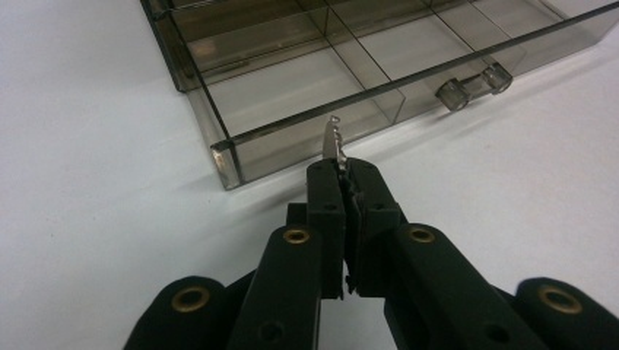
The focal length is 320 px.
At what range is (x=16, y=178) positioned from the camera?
125mm

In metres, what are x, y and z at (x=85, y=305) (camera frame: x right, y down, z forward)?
(-0.073, 0.043, 0.103)

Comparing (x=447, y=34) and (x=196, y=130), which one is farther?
(x=447, y=34)

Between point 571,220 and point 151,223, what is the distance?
162 mm

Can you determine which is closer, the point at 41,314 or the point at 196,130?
the point at 41,314

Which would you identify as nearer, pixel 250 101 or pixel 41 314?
pixel 41 314

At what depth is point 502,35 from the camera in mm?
183

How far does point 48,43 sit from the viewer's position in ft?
0.550

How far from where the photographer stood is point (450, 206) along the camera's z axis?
126 mm

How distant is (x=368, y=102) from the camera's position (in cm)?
11.8

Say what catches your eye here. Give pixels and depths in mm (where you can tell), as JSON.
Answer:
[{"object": "drawer", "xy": [307, 80], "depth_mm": 158}, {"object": "small silver trinket", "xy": [332, 137], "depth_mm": 109}, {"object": "clear handle", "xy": [473, 83]}]

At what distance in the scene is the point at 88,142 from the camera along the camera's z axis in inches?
5.34

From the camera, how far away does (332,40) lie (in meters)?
0.170

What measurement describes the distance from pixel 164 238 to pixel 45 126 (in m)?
0.082

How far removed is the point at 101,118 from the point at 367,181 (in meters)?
0.127

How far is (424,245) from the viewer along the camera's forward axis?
0.064 metres

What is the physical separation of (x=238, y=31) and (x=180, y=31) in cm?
3.2

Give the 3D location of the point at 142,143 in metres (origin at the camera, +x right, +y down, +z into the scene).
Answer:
(-0.072, -0.014, 0.136)
